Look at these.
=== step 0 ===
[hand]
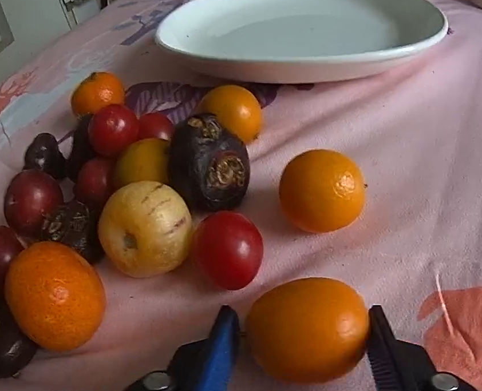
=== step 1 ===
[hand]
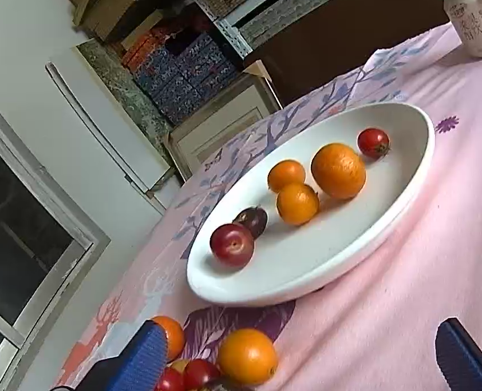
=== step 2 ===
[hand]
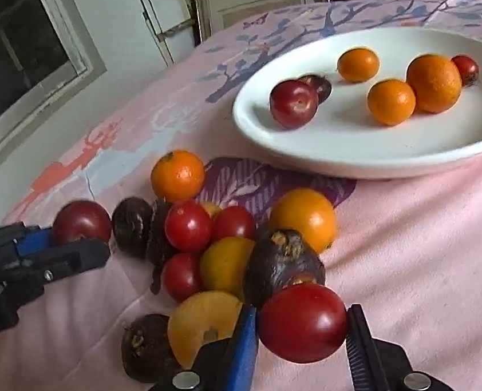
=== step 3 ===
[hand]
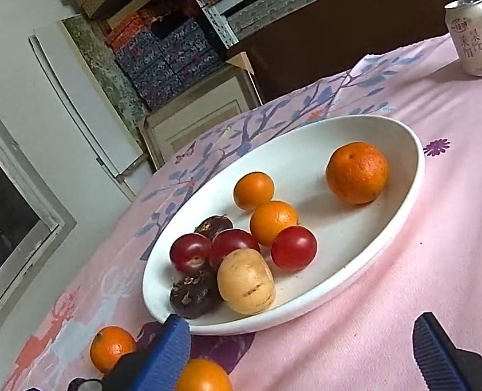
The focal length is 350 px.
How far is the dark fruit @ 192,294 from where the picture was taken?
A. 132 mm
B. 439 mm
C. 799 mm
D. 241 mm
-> D.
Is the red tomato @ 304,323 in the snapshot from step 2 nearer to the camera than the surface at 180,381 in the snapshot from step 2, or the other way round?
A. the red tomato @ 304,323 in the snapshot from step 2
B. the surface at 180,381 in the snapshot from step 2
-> B.
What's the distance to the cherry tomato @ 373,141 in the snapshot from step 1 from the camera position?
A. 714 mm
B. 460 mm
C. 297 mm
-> C.
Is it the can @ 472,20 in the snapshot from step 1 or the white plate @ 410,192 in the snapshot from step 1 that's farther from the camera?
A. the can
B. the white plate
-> A.
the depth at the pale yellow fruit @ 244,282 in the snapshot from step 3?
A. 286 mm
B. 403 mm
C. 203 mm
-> C.
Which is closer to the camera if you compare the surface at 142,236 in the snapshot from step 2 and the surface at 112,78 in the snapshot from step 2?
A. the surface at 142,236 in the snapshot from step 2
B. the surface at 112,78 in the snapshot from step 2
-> A.
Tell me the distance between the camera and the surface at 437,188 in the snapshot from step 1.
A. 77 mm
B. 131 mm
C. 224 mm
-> C.
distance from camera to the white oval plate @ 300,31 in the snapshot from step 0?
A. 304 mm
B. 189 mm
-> A.
